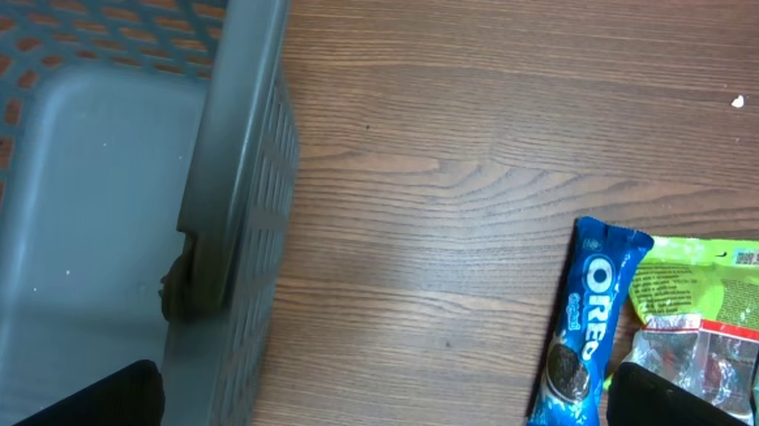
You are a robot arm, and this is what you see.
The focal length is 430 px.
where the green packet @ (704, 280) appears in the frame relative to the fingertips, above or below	above
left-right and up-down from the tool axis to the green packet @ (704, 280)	right 11.1 in, down 4.9 in
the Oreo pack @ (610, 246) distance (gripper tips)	13.2 in
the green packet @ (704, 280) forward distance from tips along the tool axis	9.5 in
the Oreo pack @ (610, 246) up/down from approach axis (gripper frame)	down 3.8 in
